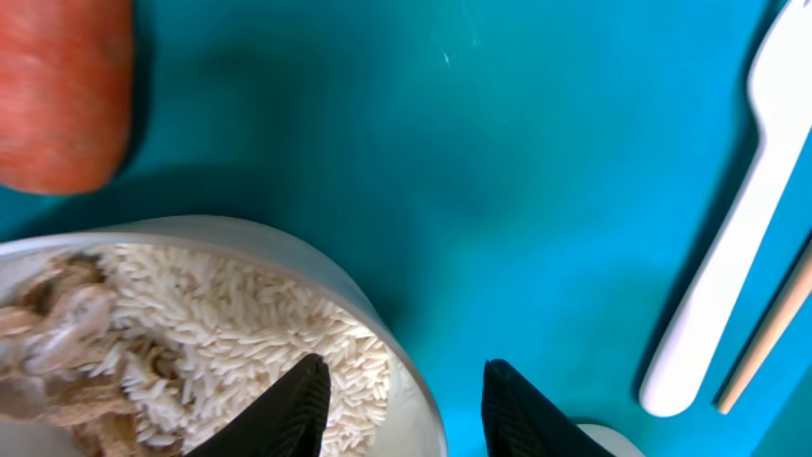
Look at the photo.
Is the separation between the carrot @ <66, 37> and the tool tip below 4 cm?
a: Yes b: No
Answer: b
Project the fingertip-to-fork @ <779, 83> vector onto the approach axis: how long is it?
a: 5.0 cm b: 2.7 cm
Answer: a
What's the image-vertical offset of the fork @ <779, 83> from the gripper's line in the wrist camera?
a: up 5.9 cm b: down 5.9 cm
Answer: a
In the photo, does the fork @ <779, 83> appear to the left of the hand?
a: No b: Yes
Answer: a
